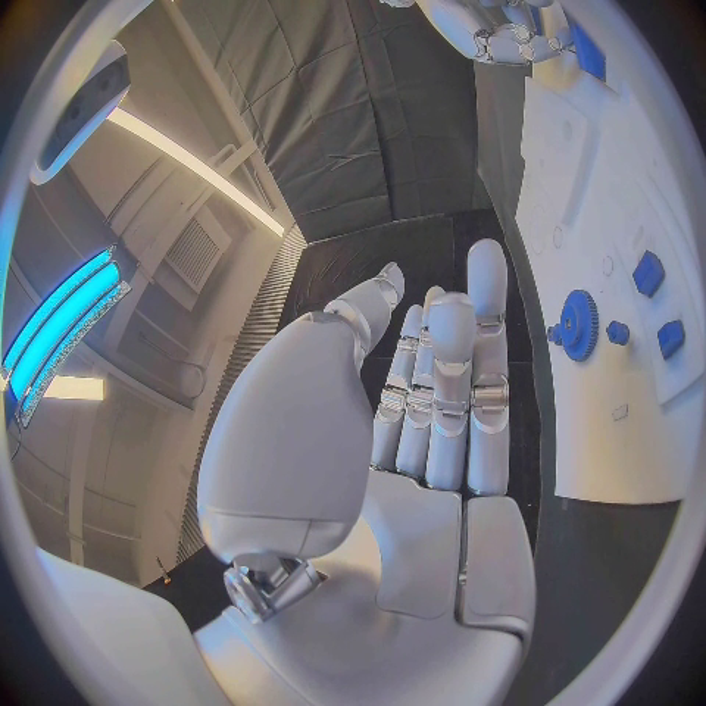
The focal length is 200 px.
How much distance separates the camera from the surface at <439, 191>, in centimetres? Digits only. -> 90.1
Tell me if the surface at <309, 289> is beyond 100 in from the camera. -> No
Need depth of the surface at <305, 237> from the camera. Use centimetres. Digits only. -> 130.4
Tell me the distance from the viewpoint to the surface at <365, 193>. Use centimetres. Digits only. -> 100.1
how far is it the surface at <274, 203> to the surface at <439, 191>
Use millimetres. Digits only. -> 2223
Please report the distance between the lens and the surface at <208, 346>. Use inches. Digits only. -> 56.6
